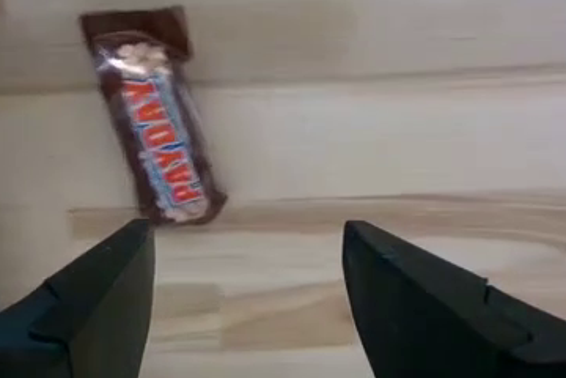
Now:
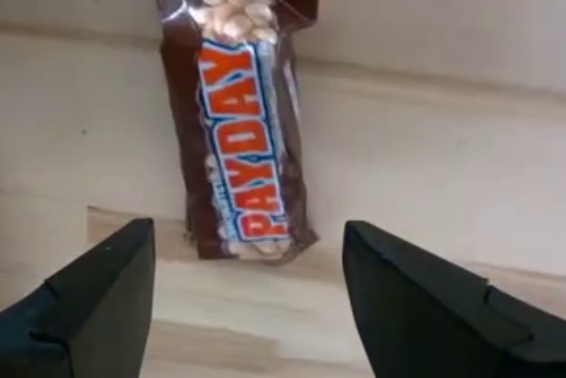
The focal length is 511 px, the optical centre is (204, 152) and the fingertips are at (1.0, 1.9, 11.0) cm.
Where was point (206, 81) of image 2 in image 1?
[130, 103]
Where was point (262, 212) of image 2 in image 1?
[183, 183]
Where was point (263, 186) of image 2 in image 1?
[180, 165]
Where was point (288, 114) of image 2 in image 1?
[187, 116]
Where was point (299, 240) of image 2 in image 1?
[214, 200]
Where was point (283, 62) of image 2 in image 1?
[177, 84]
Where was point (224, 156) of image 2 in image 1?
[150, 150]
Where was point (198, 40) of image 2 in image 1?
[120, 79]
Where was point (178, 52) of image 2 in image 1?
[110, 89]
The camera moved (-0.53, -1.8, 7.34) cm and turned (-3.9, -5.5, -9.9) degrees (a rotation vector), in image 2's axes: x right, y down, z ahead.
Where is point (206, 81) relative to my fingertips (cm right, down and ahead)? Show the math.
Same point in image 1: (130, 103)
Lens distortion: small
Without the rotation = (130, 103) rotated by (3.9, 5.5, 9.9) degrees = (191, 60)
Shift in y = 60 − 81 = -21 px
Pixels from centre = 60 − 152 = -92 px
Depth = (focal length × move down − pixels from centre × move ahead) / shift = (511 × (-1.8) − (-92) × 7.34) / (-21) = (-919.8 − (-675.28)) / (-21) = -244.52 / (-21) = 11.6 cm
Right of the camera = (x − centre x) × depth / focal length = (206 − 204) × 11.6 / 511 = 0.0 cm
Down from the camera = (y − centre y) × depth / focal length = (81 − 152) × 11.6 / 511 = -1.6 cm
From the fingertips = (right, down, depth) − fingertips = (0.0, -1.6, 11.6) − (1.0, 1.9, 11.0) = (-1.0, -3.5, 0.6) cm
Is that point where the fingertips would close? no
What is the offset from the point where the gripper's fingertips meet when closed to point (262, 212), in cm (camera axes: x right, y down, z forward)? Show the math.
Same point in image 1: (183, 183)
Lens distortion: small
Without the rotation = (183, 183) rotated by (3.9, 5.5, 9.9) degrees = (230, 148)
Shift in y = 148 − 212 = -64 px
Pixels from centre = 148 − 152 = -4 px
Depth = (focal length × move down − pixels from centre × move ahead) / shift = (511 × (-1.8) − (-4) × 7.34) / (-64) = (-919.8 − (-29.36)) / (-64) = -890.44 / (-64) = 13.9 cm
Right of the camera = (x − centre x) × depth / focal length = (262 − 204) × 13.9 / 511 = 1.6 cm
Down from the camera = (y − centre y) × depth / focal length = (212 − 152) × 13.9 / 511 = 1.6 cm
From the fingertips = (right, down, depth) − fingertips = (1.6, 1.6, 13.9) − (1.0, 1.9, 11.0) = (0.6, -0.3, 2.9) cm
Is that point where the fingertips would close? no
